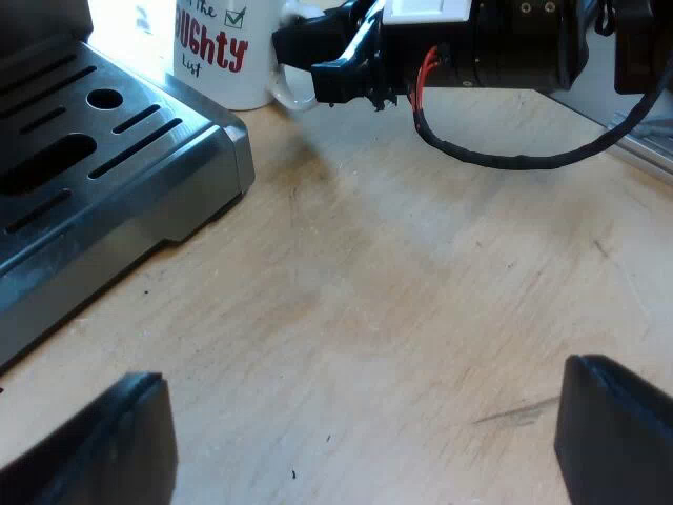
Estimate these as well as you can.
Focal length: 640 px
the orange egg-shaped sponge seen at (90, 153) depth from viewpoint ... no orange egg-shaped sponge in this image
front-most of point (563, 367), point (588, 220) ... point (563, 367)
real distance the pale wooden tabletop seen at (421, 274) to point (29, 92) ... 0.245 m
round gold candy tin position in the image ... no round gold candy tin visible
